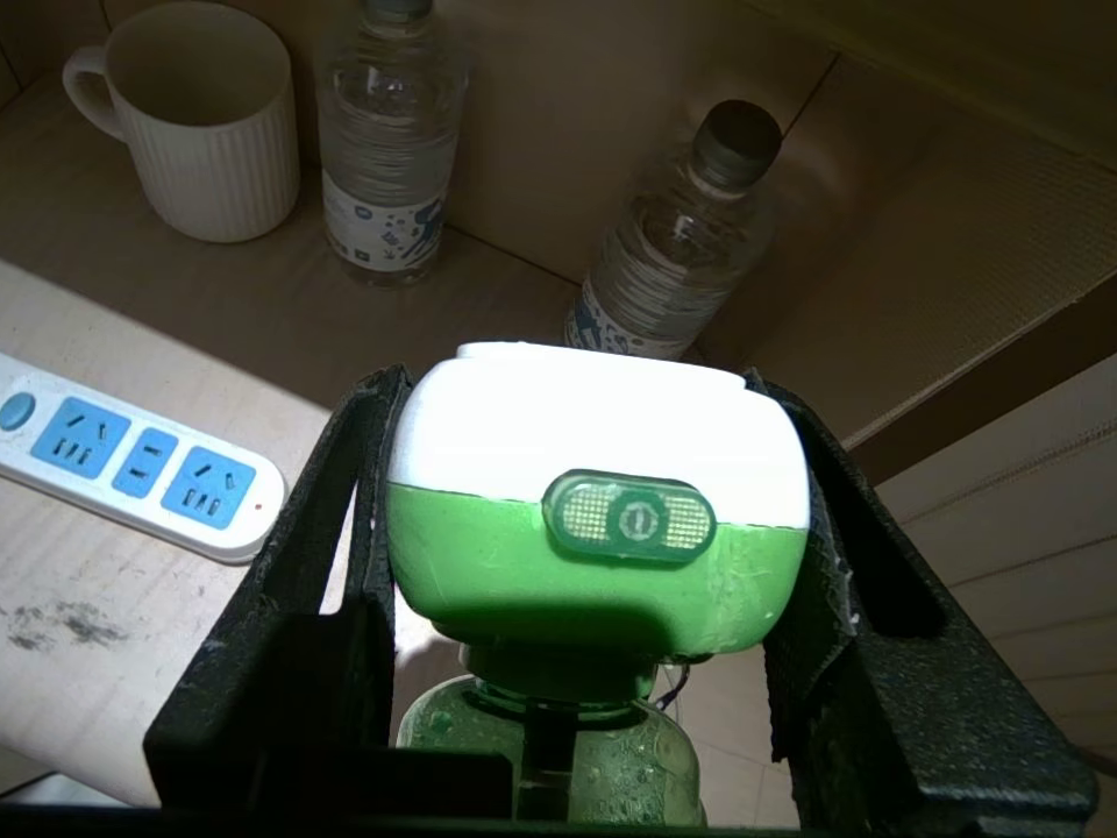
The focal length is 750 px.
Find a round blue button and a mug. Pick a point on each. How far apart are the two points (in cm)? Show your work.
Round blue button: at (19, 405), depth ≈ 35.7 cm
Mug: at (189, 62), depth ≈ 38.9 cm
Offset in the image plane ≈ 19.2 cm
Depth offset = 38.9 - 35.7 = 3.2 cm
Total distance = √(offset in the image plane² + depth offset²) = √(19.2² + 3.2²) = 19.5 cm
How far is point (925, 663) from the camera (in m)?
0.069
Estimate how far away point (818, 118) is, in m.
0.303
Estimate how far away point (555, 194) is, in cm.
41.7
